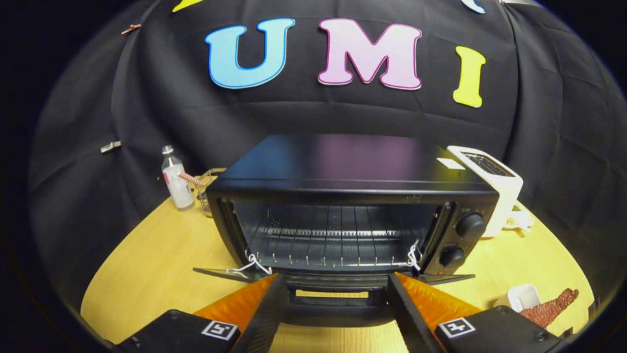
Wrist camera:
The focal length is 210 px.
Locate the wooden table and estimate the distance from the camera (inches).
(160, 255), 14.0 in

